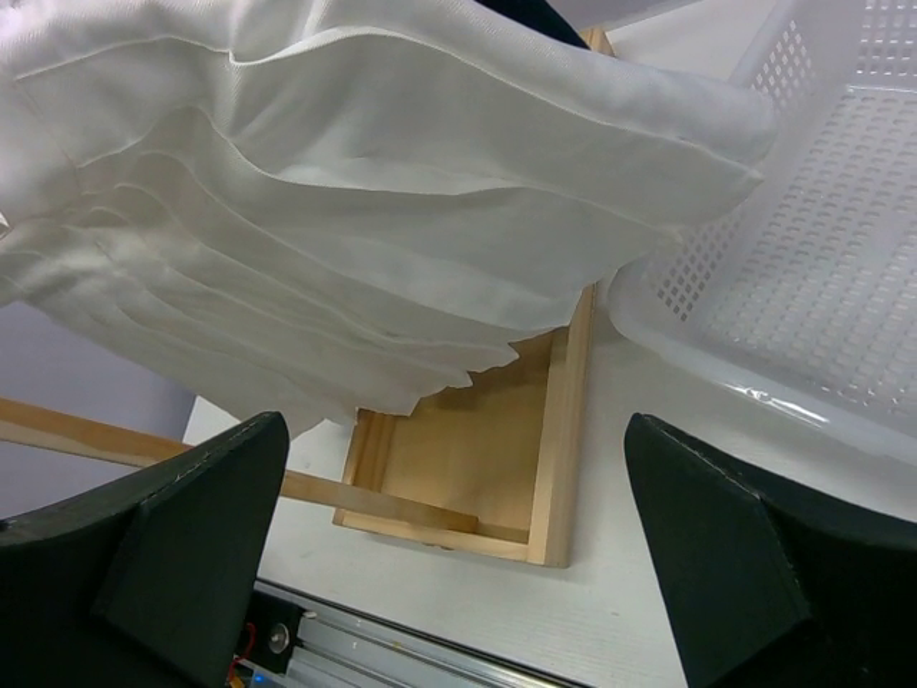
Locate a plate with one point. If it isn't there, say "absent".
absent
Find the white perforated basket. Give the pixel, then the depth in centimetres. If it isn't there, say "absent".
x=803, y=242, 46.4 centimetres
